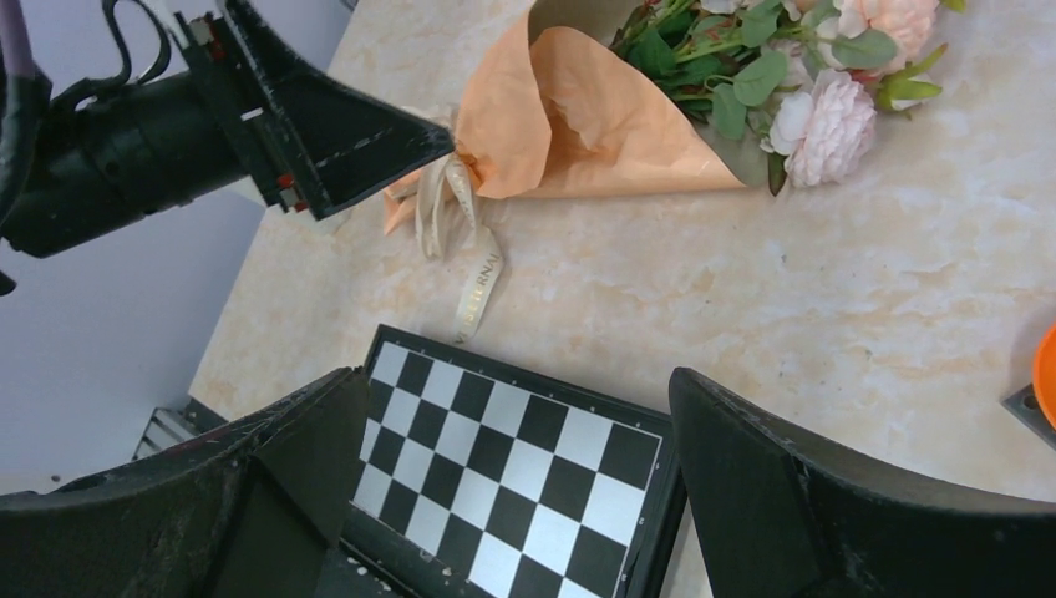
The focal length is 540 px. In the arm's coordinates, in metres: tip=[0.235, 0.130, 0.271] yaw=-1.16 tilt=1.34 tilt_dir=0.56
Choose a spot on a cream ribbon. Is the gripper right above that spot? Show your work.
Cream ribbon: at (445, 183)
Going straight down, the gripper lands at: (730, 475)
Offset right in the image ≈ -0.219 m
Offset up in the image ≈ 0.286 m
Image right, in the arm's axes = (cos(yaw), sin(yaw)) = (cos(-1.16), sin(-1.16)) = (0.399, -0.917)
Image up, in the arm's axes = (-sin(yaw), cos(yaw)) = (0.917, 0.399)
Move = offset right × image right + offset up × image up = -0.219 × (0.399, -0.917) + 0.286 × (0.917, 0.399) = (0.175, 0.315) m
Goal = tip + move = (0.235, 0.130) + (0.175, 0.315) = (0.410, 0.445) m
Distance to move = √(0.175² + 0.315²) = 0.360 m
Lined up (within 0.02 m)? 0.360 ≥ 0.02, so no
